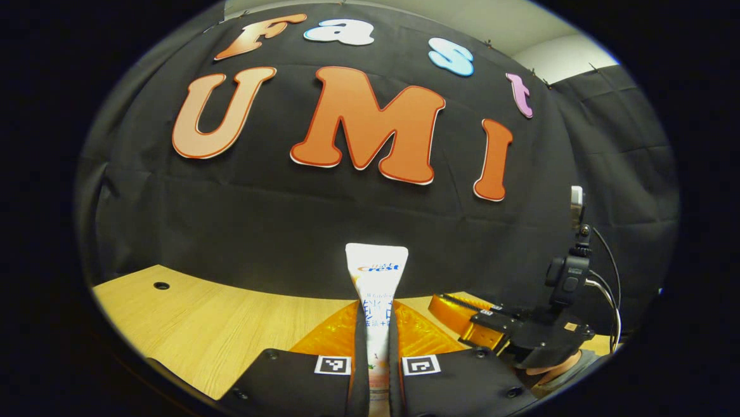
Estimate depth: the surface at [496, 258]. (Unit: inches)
roughly 27.3 in
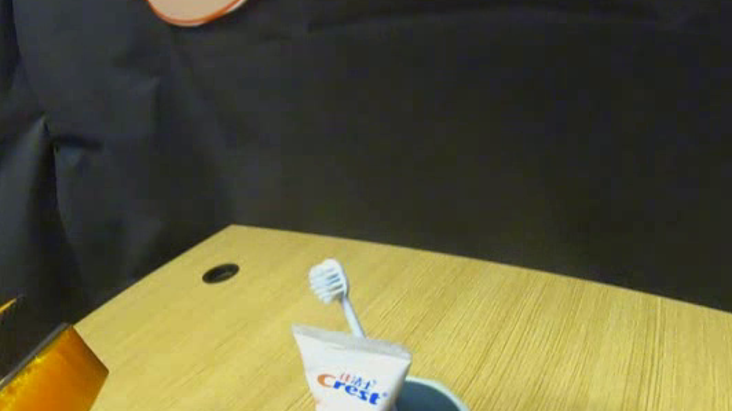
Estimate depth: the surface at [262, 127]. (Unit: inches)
roughly 18.2 in
